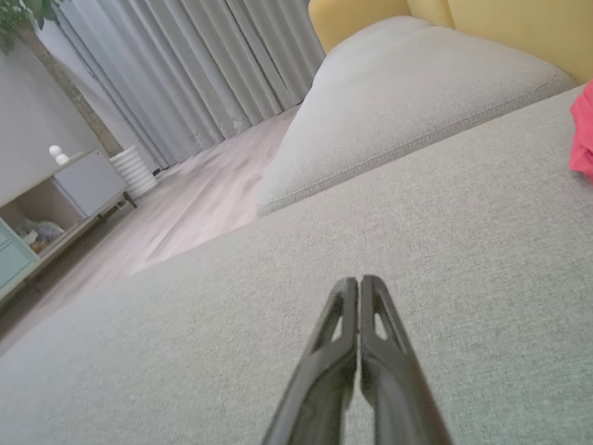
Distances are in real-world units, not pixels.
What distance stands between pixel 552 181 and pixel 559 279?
95 mm

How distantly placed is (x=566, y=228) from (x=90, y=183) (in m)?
3.073

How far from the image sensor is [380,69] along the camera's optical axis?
1.022 m

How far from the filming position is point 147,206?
3045 mm

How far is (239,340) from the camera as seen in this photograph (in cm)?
28.0

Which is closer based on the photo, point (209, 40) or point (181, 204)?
point (181, 204)

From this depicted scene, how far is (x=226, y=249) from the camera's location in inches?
17.57

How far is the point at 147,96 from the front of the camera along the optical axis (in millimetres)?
3930

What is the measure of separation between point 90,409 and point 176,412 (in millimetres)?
100

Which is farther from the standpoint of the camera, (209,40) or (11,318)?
(209,40)

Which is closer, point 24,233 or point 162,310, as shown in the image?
point 162,310

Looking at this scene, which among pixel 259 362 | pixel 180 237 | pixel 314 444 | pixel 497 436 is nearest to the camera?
pixel 314 444

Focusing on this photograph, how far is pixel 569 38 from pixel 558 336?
590mm

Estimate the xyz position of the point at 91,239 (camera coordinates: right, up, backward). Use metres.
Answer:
(-1.414, -0.126, -3.016)

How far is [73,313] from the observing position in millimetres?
554

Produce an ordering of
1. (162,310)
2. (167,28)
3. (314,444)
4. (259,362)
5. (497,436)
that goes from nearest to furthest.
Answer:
(314,444), (497,436), (259,362), (162,310), (167,28)

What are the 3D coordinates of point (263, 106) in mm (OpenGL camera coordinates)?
(-285, 1049, -3838)

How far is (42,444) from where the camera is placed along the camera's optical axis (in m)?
0.308

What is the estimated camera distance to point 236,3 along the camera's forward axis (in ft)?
11.438

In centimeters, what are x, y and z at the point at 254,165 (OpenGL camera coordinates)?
(-24.3, 33.5, -251.3)

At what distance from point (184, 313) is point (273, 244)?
3.87 inches

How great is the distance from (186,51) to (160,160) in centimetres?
104.9

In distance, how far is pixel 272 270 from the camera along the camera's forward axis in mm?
340
